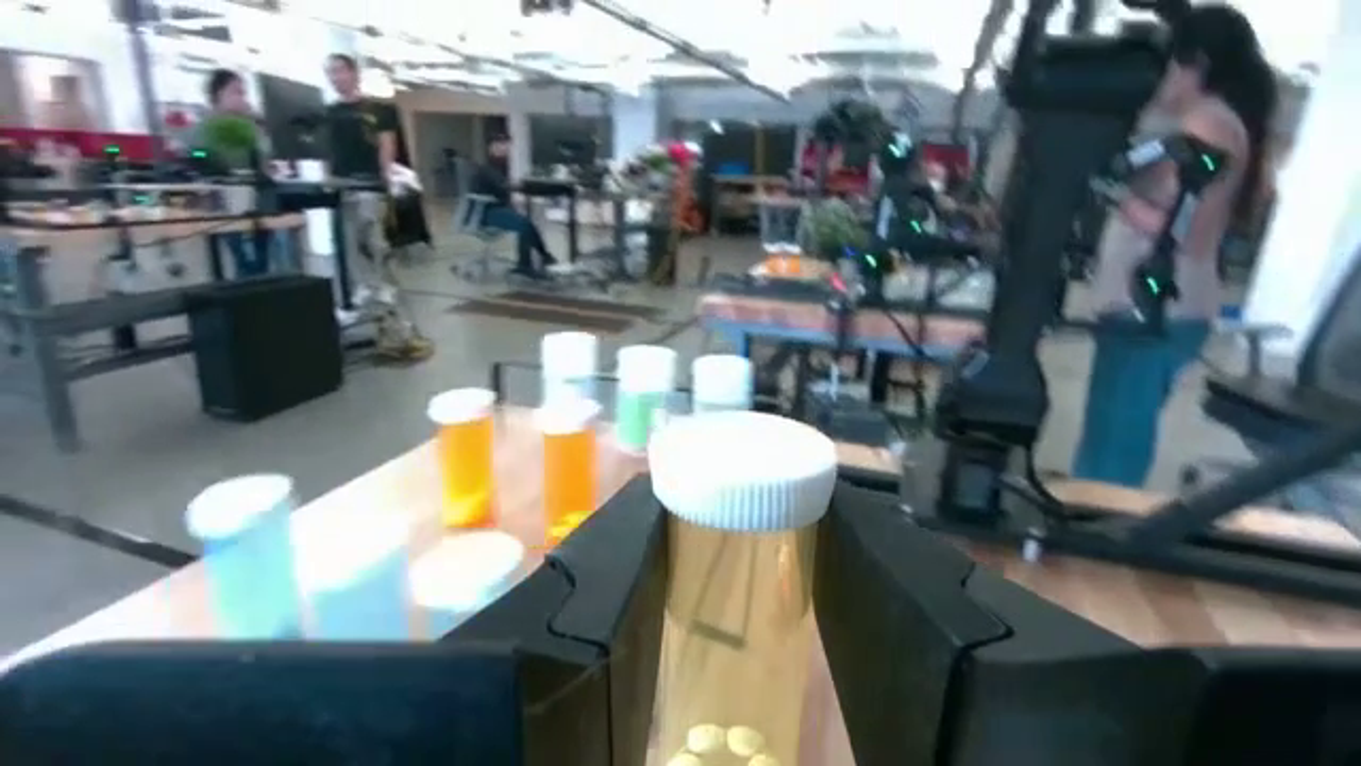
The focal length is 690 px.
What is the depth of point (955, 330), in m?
1.60
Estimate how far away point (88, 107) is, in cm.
354.0
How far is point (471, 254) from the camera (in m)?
5.62
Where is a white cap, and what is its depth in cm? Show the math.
Position in the image: (745, 464)
Endpoints: (651, 471), (834, 471)
Size in the image = 834 − 651 = 183 px
Actual size ≈ 2.5 cm
Distance = focal length × actual size / size in the image = 690 × 2.5 / 183 = 9.4 cm
